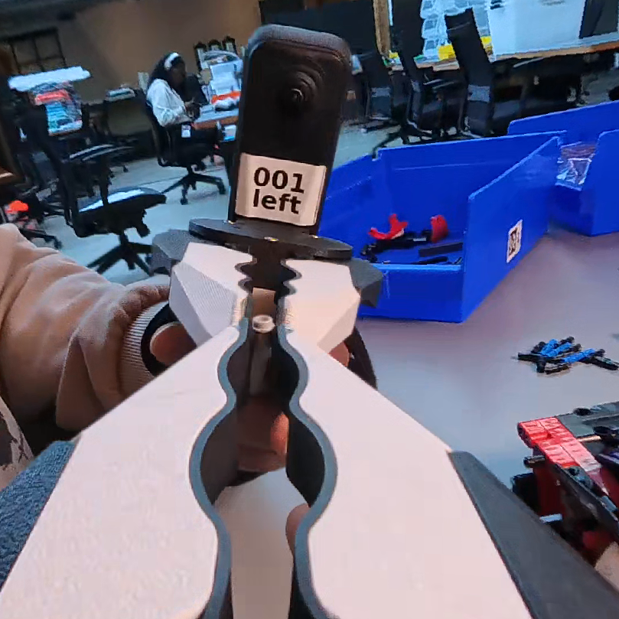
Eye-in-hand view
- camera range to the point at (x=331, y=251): 10.3 inches.
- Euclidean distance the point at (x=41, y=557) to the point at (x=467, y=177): 28.7 inches.
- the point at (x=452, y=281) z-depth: 19.3 inches.
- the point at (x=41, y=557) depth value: 2.8 inches.
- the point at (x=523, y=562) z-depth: 3.0 inches.
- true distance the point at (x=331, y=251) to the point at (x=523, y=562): 7.6 inches.
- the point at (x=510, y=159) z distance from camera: 28.2 inches.
